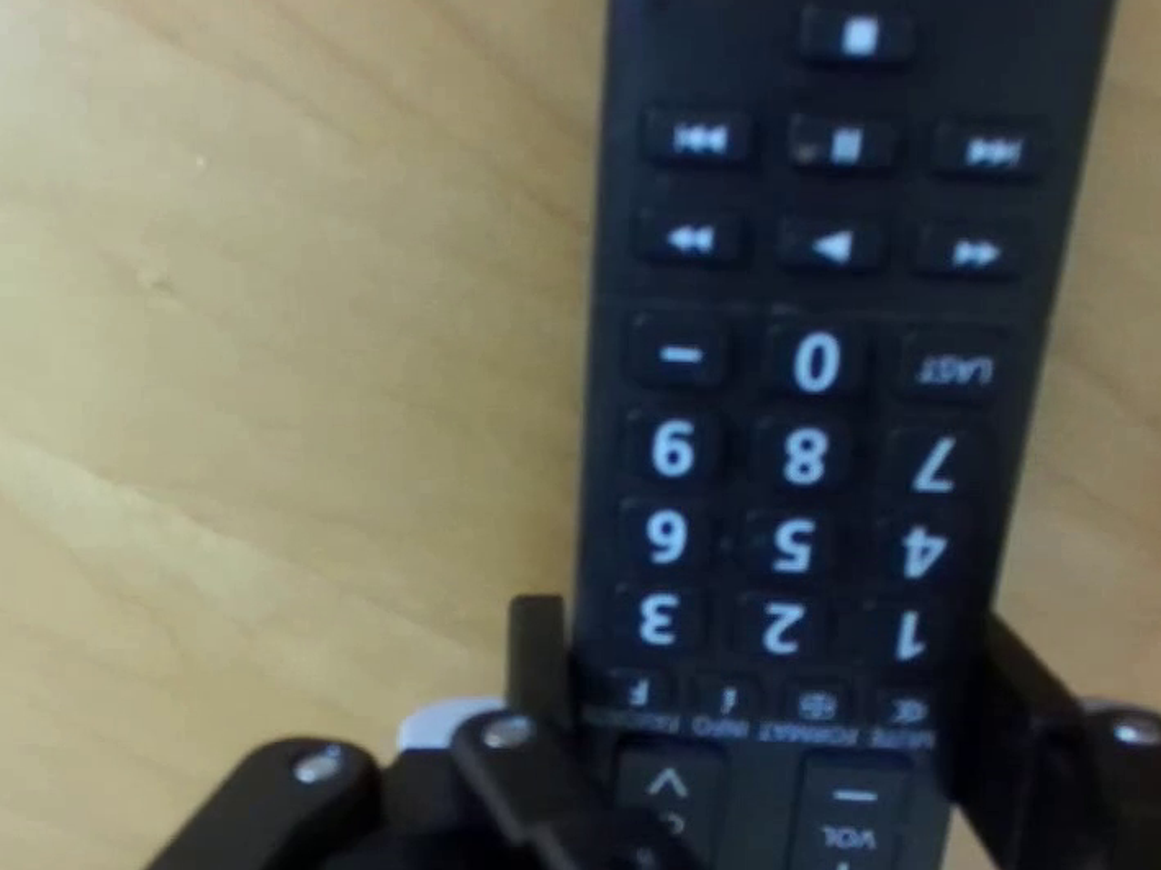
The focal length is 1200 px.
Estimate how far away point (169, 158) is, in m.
0.159
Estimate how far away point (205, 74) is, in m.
0.154
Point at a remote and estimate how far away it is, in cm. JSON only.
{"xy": [849, 92], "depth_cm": 12.0}
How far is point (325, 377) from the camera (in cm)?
17.0
